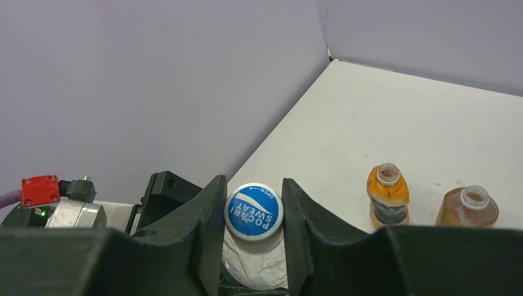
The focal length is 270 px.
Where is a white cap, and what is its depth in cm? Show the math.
Pixel: (253, 205)
Opposite edges: (254, 182), (254, 253)
Apparent size = 253 - 182 = 71 px
Physical size ~ 3.4 cm
Depth = focal length * physical size / apparent size = 270 * 3.4 / 71 = 12.9 cm
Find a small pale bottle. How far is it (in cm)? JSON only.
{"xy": [469, 209], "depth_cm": 36.6}
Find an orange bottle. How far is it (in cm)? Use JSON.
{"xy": [387, 189], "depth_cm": 39.8}
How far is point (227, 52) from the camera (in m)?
0.62
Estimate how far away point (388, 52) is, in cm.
74.0
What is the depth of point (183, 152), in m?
0.65
